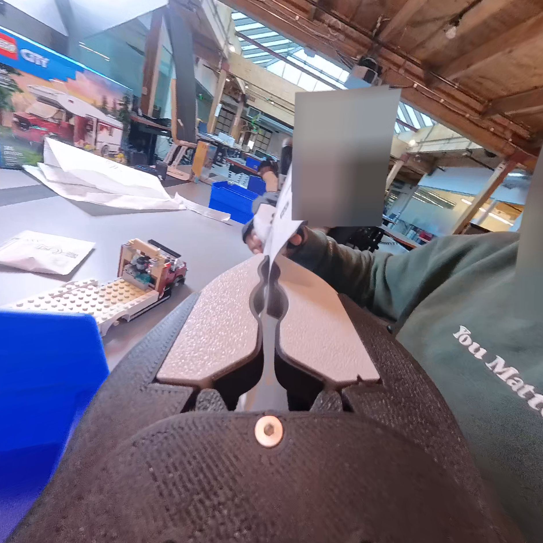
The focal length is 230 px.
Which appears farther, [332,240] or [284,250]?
[332,240]

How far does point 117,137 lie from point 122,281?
20.93 inches

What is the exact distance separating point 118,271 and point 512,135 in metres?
6.710

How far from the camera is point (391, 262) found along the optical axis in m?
0.448

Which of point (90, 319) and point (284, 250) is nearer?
point (90, 319)

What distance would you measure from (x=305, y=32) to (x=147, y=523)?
231.09 inches

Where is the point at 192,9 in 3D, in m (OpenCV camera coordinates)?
(-1.621, -5.418, 4.831)

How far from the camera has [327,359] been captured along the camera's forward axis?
0.070 meters

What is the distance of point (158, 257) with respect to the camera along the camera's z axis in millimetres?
271

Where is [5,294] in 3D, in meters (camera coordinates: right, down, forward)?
(-0.265, 0.023, 0.231)

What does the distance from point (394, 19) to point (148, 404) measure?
513.0cm

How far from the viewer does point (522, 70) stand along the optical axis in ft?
10.763

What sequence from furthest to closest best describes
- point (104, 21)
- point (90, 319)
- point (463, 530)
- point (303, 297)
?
point (104, 21)
point (90, 319)
point (303, 297)
point (463, 530)

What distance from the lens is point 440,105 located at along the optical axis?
429.9cm

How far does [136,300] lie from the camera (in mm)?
259

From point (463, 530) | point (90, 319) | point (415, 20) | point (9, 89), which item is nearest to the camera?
point (463, 530)

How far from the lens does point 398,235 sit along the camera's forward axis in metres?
3.382

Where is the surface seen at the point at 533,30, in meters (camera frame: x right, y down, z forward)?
(2.938, -2.693, 2.616)

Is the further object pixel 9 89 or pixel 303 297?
pixel 9 89

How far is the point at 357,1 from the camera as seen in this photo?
3505mm

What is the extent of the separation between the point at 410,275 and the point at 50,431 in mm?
473

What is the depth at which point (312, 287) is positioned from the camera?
0.100 metres

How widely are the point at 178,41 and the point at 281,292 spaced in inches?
52.06
